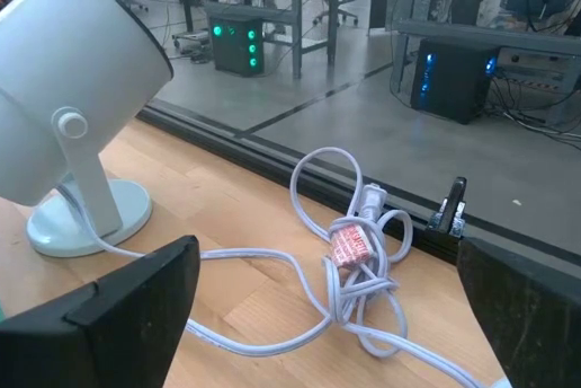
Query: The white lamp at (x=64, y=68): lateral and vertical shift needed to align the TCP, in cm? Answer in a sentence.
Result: You'd go 16.2 cm to the left and 5.6 cm up.
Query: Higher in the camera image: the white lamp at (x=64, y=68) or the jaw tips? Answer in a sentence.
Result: In the camera image, the white lamp at (x=64, y=68) appears higher than the jaw tips.
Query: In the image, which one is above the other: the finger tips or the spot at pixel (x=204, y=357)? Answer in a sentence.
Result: In the image, the finger tips are above the spot at pixel (x=204, y=357).
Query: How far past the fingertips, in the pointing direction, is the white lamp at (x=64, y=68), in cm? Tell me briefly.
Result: 15.9 cm along the approach axis.
